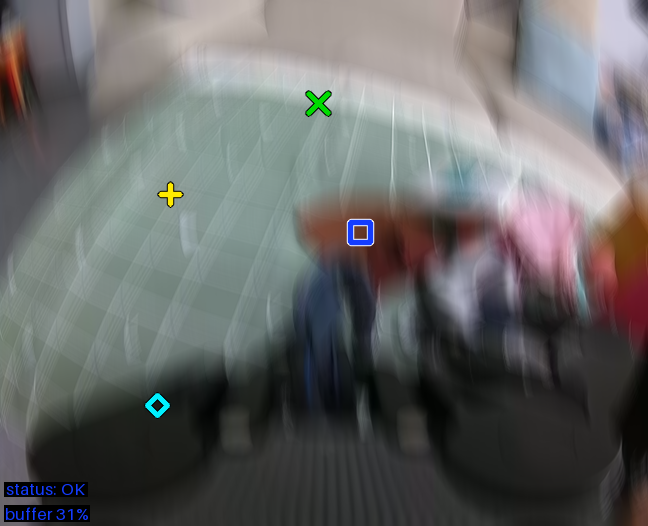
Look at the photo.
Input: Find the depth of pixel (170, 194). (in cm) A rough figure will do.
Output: 25
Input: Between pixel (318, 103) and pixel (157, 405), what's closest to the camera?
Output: pixel (157, 405)
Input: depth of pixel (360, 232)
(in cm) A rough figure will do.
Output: 25
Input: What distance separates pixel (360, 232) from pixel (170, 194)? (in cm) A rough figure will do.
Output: 18
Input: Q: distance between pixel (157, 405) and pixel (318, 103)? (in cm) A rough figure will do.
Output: 42
